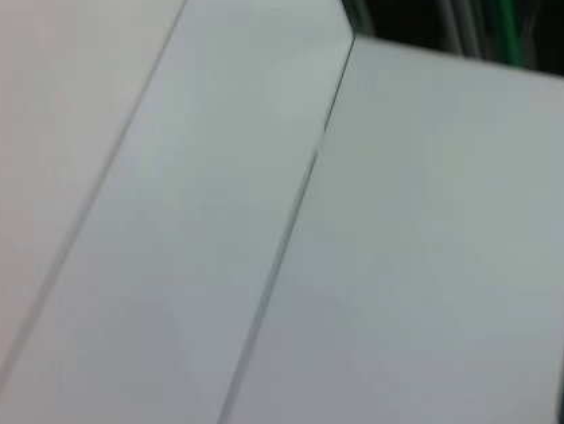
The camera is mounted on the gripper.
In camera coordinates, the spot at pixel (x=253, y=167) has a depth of 42in.
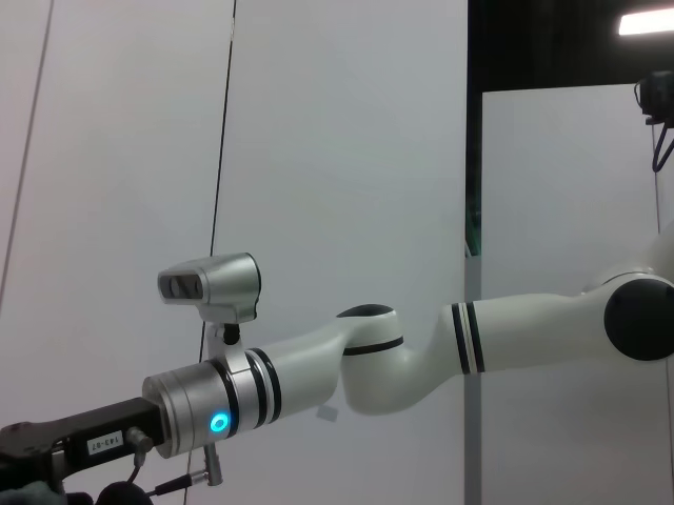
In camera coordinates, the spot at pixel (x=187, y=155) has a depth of 39in.
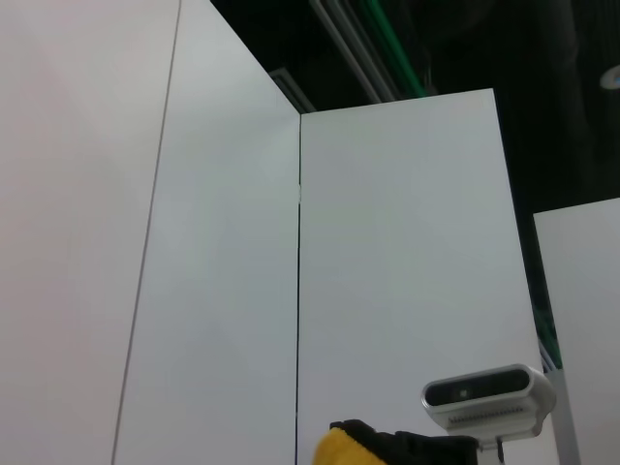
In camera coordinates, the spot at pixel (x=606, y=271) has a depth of 59in.
